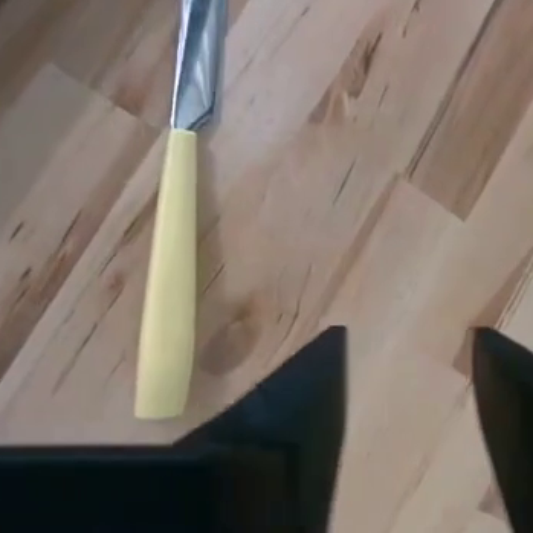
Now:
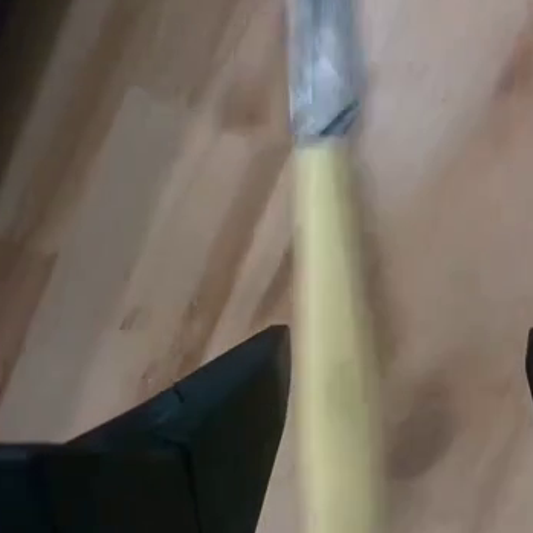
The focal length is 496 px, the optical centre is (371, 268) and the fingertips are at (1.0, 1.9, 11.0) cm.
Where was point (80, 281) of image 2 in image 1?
out of view
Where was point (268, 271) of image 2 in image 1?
[132, 212]
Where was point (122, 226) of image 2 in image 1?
[22, 163]
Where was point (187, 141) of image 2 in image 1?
[85, 111]
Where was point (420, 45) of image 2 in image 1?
[260, 82]
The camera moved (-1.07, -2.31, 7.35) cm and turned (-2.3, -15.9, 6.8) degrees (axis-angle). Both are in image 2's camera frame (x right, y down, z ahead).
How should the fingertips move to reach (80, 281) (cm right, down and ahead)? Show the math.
In image 1: out of view, so can't triangulate
Estimated depth ≈ 13.2 cm
Right of the camera = (x - centre x) * depth / focal length = (80 - 371) * 13.2 / 496 = -7.7 cm
Down from the camera = (y - centre y) * depth / focal length = (281 - 268) * 13.2 / 496 = 0.3 cm
From the fingertips = (right, down, depth) - fingertips = (-7.7, 0.3, 13.2) - (1.0, 1.9, 11.0) = (-8.7, -1.6, 2.2) cm
Between the fingers? no
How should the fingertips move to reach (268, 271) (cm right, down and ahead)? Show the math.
In image 1: (132, 212)
Lens distortion: small
With the camera's turn undone = (132, 212) rotated by (2.3, 15.9, -6.8) degrees = (279, 216)
Shift in y = 216 - 271 = -55 px
Pixels from centre = 216 - 268 = -52 px
Depth = (focal length * move down - pixels from centre * move ahead) / shift = (496 * (-2.31) - (-52) * 7.35) / (-55) = (-1145.76 - (-382.2)) / (-55) = -763.56 / (-55) = 13.9 cm
Right of the camera = (x - centre x) * depth / focal length = (268 - 371) * 13.9 / 496 = -2.9 cm
Down from the camera = (y - centre y) * depth / focal length = (271 - 268) * 13.9 / 496 = 0.1 cm
From the fingertips = (right, down, depth) - fingertips = (-2.9, 0.1, 13.9) - (1.0, 1.9, 11.0) = (-3.9, -1.8, 2.9) cm
Between the fingers? no
